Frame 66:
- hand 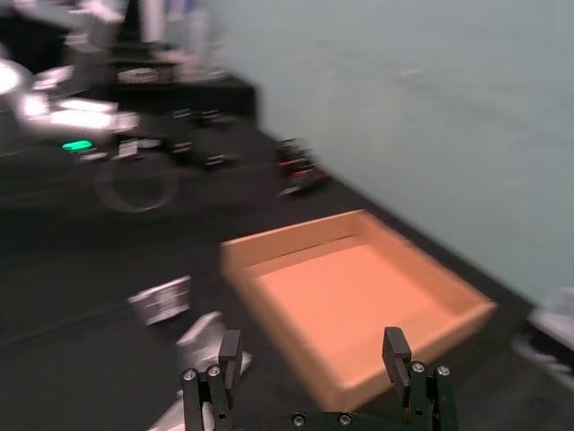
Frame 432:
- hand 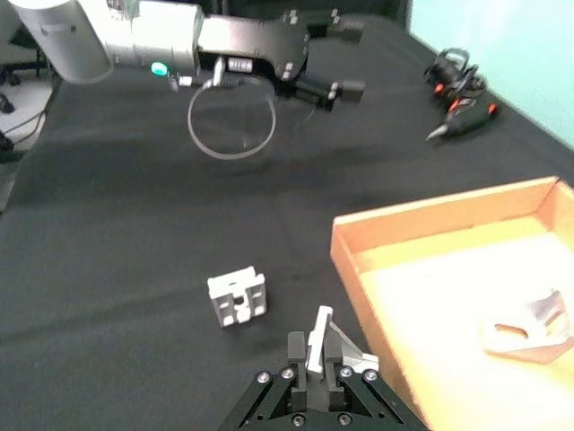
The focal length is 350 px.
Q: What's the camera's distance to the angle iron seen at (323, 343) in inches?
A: 5.8
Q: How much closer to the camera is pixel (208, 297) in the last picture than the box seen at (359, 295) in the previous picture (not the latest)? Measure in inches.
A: 5.3
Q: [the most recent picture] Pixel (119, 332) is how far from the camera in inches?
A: 9.6
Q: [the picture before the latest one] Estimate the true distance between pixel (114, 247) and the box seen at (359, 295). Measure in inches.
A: 11.3
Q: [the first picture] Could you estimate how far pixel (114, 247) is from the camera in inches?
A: 16.0
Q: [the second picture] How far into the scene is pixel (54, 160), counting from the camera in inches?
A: 15.0
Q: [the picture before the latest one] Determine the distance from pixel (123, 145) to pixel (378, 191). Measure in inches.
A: 28.0
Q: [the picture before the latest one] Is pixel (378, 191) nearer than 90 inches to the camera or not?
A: yes
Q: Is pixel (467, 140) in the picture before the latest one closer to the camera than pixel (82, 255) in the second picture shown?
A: no
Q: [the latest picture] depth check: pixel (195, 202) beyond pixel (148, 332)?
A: yes
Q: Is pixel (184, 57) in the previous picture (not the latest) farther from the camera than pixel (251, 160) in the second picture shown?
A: yes
